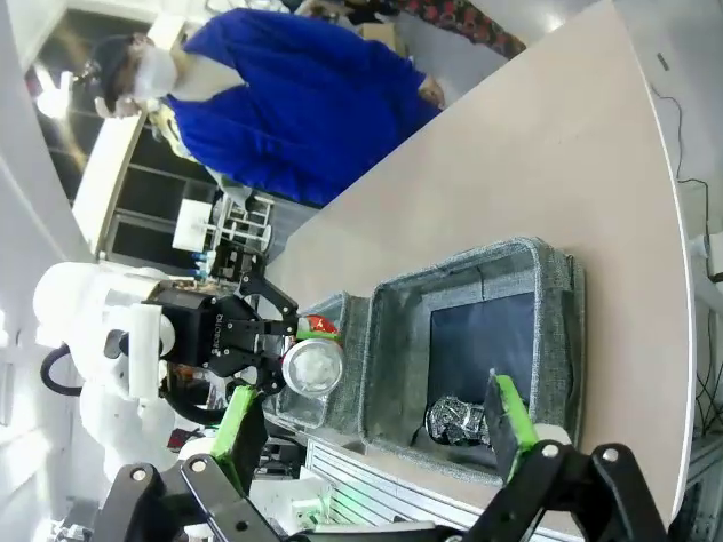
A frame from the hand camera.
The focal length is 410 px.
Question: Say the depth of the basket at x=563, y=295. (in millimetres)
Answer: 350 millimetres

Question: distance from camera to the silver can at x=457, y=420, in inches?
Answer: 16.5 inches

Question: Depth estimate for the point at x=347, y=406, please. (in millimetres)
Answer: 583 millimetres

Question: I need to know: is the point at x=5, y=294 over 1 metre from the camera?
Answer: Yep

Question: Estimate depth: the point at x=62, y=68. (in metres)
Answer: 3.172 metres

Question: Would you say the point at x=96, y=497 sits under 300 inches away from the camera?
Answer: Yep

